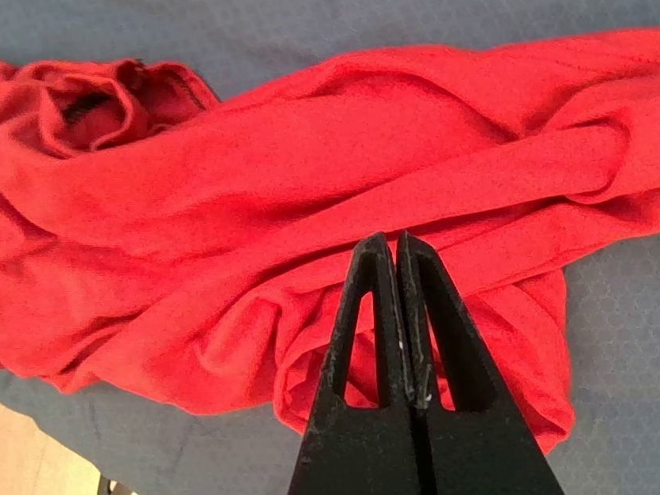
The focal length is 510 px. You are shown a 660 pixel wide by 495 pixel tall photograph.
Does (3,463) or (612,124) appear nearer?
(612,124)

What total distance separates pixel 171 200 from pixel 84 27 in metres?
0.131

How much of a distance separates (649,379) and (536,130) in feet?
0.424

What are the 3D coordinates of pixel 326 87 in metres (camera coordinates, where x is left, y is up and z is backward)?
(0.001, 0.071, -0.229)

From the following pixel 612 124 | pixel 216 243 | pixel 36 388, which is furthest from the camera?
pixel 36 388

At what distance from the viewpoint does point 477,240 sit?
20.7cm

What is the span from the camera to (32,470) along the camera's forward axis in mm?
1232

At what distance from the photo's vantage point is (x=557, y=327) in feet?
0.689

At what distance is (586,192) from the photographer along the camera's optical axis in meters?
0.192

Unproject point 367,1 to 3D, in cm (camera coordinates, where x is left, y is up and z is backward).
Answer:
(-1.8, 11.6, -24.0)

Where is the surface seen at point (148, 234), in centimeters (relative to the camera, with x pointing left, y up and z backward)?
(8.8, 0.6, -25.2)

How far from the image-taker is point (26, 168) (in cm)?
24.4

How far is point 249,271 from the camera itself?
234 millimetres

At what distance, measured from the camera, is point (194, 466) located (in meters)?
0.315

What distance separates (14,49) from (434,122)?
257 millimetres

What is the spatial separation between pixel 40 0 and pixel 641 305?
0.359m

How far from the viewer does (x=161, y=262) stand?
262mm

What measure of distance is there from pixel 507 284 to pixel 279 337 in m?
0.104

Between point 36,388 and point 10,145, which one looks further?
point 36,388

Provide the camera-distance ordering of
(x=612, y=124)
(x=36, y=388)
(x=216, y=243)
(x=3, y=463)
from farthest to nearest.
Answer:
(x=3, y=463) → (x=36, y=388) → (x=216, y=243) → (x=612, y=124)

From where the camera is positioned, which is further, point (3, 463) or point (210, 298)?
point (3, 463)

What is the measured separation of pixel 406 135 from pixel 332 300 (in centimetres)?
7.9

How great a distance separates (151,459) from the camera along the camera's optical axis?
32.4 cm
